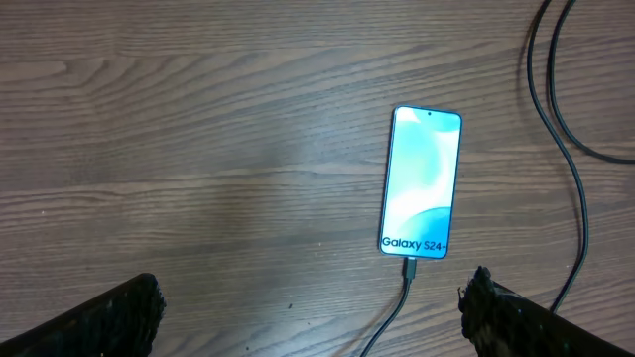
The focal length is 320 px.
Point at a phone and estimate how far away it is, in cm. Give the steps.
Pixel: (427, 128)
Edge pixels: (412, 256), (428, 109)
Apparent span = sqrt((428 - 412)**2 + (256 - 109)**2) = 148 px
Physical span ~ 15.6 cm
Depth = focal length * physical span / apparent span = 320 * 15.6 / 148 = 33.7 cm
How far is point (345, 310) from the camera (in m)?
0.342
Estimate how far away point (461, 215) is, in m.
0.354
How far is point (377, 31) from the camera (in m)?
0.343
